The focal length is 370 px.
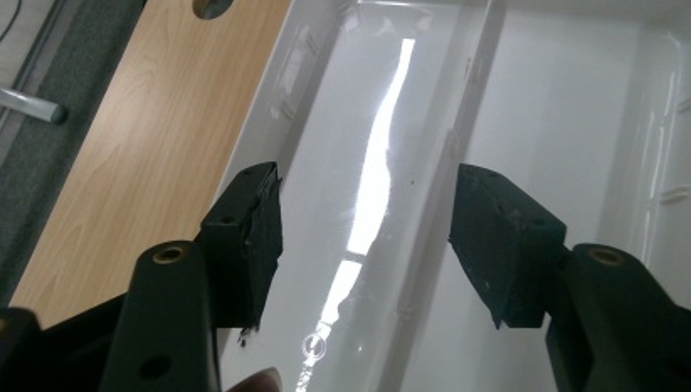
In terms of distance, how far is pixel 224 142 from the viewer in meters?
0.331

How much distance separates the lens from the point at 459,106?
0.174 metres

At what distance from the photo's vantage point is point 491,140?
166 mm

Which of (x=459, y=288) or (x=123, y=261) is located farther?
(x=123, y=261)

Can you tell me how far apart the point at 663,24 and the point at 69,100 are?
167.3 centimetres

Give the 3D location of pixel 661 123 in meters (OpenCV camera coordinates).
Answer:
(0.128, -0.029, 0.147)

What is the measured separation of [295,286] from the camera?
6.95 inches

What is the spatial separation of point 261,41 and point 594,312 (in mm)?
354

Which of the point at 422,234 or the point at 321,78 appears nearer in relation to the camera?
the point at 422,234

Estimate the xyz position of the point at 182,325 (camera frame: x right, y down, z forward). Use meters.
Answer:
(-0.026, 0.020, 0.057)

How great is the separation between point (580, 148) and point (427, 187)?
6.6 centimetres

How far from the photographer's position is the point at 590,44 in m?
0.164

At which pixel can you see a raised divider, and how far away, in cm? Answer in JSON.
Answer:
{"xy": [458, 138], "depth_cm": 17.1}

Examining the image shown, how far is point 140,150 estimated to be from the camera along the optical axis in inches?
13.91

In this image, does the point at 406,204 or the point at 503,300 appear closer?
the point at 503,300

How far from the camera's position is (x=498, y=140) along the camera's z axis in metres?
0.166

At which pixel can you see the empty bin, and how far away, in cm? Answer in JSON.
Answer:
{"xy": [577, 121], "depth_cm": 15.9}

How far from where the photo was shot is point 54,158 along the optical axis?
1278 millimetres

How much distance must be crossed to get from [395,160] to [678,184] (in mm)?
109
